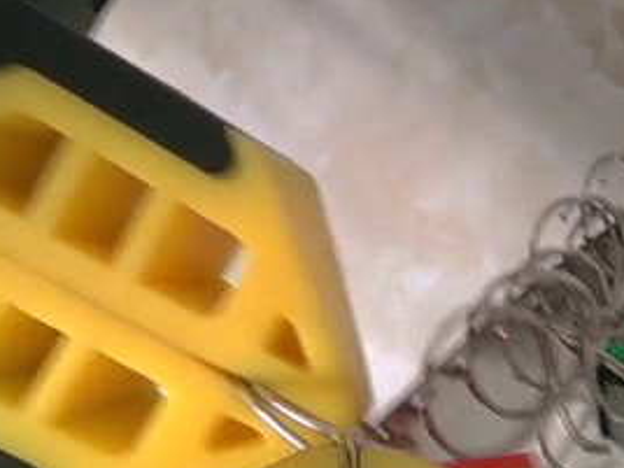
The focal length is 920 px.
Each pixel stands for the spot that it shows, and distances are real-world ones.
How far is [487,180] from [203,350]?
0.593 ft

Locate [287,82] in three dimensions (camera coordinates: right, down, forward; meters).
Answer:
(-0.008, -0.054, 0.321)

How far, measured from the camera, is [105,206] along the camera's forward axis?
0.108 meters

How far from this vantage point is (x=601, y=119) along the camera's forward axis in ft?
0.852

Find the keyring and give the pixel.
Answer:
(296, 417)

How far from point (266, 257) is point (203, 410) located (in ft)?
0.063

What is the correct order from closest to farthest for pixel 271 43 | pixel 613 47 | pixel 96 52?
pixel 96 52, pixel 613 47, pixel 271 43

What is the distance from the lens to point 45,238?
0.340 ft

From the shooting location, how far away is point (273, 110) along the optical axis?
1.056 ft

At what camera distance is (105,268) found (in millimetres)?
105

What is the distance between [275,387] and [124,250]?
24mm

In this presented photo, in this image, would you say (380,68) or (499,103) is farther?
(380,68)

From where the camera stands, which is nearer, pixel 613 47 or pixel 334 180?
pixel 613 47

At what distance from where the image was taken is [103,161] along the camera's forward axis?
10.5cm

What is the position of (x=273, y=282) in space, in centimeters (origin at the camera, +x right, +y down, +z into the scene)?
(-0.4, 0.6, 10.8)

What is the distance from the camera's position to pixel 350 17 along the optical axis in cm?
31.4

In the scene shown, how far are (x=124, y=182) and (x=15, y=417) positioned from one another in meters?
0.029

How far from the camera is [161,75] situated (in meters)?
0.353
